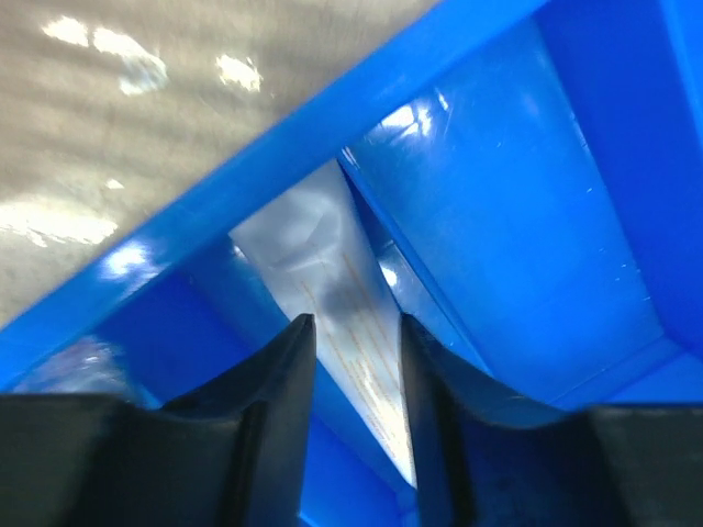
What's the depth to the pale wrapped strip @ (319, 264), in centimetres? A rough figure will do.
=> 15
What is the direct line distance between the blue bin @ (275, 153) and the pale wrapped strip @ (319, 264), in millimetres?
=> 70
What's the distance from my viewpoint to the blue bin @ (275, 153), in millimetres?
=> 81
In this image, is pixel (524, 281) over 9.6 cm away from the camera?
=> yep
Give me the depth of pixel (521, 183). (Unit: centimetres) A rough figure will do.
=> 17
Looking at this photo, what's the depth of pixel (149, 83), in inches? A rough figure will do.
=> 6
